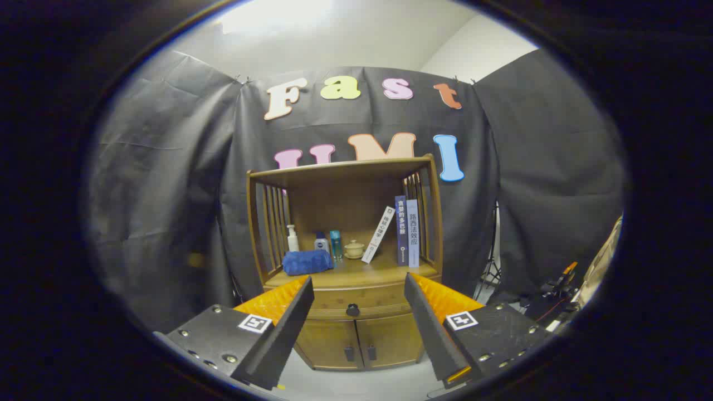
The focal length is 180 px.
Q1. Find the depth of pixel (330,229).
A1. 81.6 cm

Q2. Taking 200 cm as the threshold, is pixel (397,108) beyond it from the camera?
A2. nope

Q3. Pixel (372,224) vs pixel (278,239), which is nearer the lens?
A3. pixel (278,239)

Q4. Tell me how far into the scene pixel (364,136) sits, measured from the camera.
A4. 84.1 cm

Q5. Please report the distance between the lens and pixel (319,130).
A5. 84.2 cm

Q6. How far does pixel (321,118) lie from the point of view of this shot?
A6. 84.7 cm

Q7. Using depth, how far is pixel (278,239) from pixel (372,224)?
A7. 42.0 cm

